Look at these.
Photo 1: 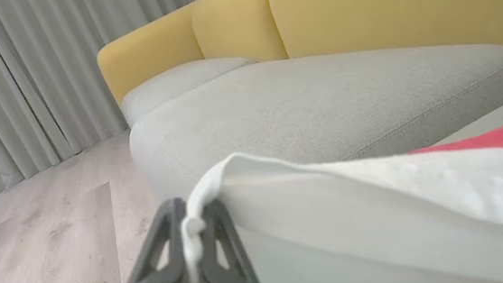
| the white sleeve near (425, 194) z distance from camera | 0.098 m |
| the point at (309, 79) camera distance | 0.927 m |
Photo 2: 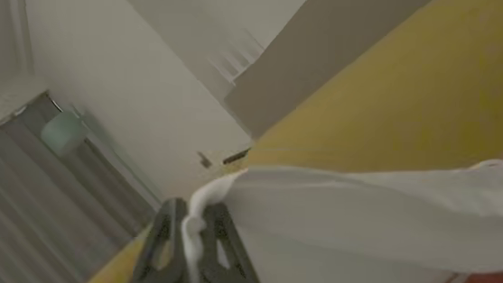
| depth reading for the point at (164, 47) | 1.840 m |
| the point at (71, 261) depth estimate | 3.124 m |
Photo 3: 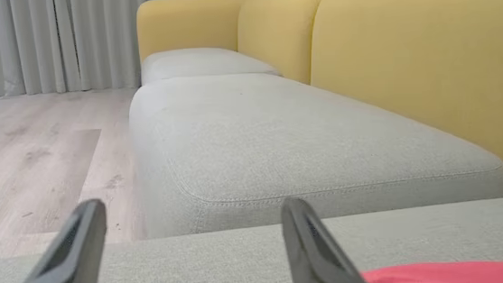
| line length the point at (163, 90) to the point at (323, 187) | 0.776 m |
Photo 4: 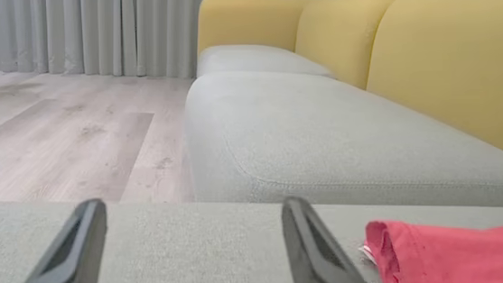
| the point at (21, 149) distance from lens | 1.695 m |
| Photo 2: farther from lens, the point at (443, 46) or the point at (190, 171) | the point at (190, 171) |
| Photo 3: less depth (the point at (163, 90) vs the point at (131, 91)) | the point at (163, 90) |
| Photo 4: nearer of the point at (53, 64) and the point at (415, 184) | the point at (415, 184) |
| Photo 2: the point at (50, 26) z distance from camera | 2.545 m |
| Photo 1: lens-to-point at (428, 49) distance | 0.858 m |
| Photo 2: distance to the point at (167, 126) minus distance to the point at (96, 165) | -1.114 m |
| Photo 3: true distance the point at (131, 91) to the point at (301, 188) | 2.995 m |
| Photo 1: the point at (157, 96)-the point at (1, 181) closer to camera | the point at (157, 96) |
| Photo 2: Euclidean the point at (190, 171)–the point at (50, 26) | 1.207 m |
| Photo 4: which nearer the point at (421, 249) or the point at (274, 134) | the point at (421, 249) |
